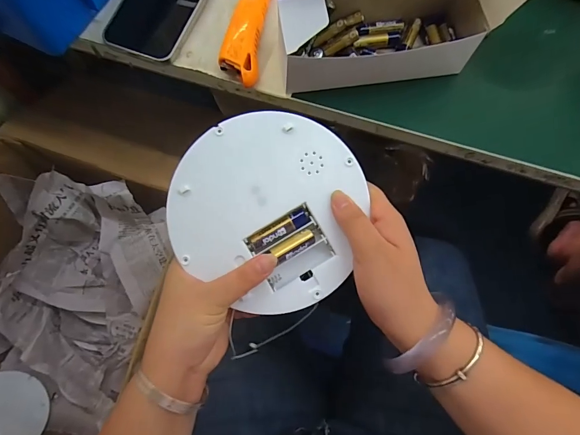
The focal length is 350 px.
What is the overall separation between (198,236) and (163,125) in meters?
0.36

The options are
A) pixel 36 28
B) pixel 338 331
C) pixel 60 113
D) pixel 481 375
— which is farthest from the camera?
pixel 60 113

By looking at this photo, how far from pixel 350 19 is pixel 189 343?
0.31 metres

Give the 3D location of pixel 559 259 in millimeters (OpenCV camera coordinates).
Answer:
(704, 112, 952)

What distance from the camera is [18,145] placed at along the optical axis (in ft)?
1.59

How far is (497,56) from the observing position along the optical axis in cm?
38.0

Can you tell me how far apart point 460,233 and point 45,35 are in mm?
994

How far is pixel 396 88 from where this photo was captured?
0.37 meters

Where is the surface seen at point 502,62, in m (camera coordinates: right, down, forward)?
(0.222, -0.163, 0.378)

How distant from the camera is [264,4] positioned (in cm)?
35.4

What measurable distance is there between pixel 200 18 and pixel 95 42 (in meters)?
0.11

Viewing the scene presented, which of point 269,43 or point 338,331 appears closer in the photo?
point 269,43

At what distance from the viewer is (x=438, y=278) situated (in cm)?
44.9

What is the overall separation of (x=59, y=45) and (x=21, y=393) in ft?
2.09

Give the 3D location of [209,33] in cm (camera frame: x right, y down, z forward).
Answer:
(-8.4, -19.0, 35.8)

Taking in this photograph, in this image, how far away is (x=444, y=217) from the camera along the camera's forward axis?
0.98 meters

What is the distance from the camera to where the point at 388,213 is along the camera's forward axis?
0.859 ft

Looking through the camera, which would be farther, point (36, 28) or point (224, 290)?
point (36, 28)

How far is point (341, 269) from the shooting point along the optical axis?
0.27 meters

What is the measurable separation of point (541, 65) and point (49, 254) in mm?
713

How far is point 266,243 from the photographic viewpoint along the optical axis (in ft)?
0.88

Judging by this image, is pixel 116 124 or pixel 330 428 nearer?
pixel 330 428

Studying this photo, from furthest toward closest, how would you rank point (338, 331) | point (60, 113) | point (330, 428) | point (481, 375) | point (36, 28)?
point (60, 113) → point (338, 331) → point (330, 428) → point (36, 28) → point (481, 375)
